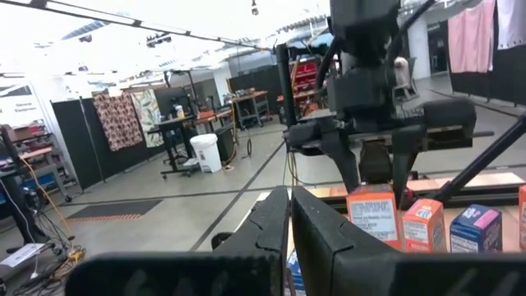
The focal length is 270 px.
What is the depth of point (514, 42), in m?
4.414
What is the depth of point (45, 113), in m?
4.425
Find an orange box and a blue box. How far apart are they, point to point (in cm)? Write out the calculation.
Orange box: at (422, 219), depth ≈ 43.5 cm
Blue box: at (475, 228), depth ≈ 38.6 cm
Offset across the image ≈ 4.8 cm
Depth offset = 43.5 - 38.6 = 4.9 cm
Straight-line distance = √(offset across the image² + depth offset²) = √(4.8² + 4.9²) = 6.9 cm
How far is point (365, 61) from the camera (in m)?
0.285
